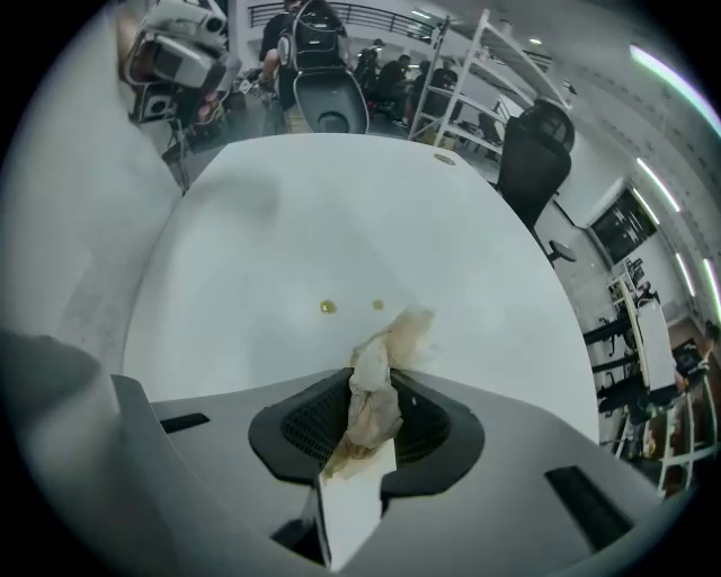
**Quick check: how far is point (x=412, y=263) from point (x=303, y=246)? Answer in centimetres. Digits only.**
10.8

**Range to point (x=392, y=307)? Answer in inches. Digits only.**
5.5

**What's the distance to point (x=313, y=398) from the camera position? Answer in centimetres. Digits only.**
6.8

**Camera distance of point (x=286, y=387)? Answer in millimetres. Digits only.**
101

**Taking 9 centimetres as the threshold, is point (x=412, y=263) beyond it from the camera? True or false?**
True

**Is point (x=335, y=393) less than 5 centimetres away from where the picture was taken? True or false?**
False

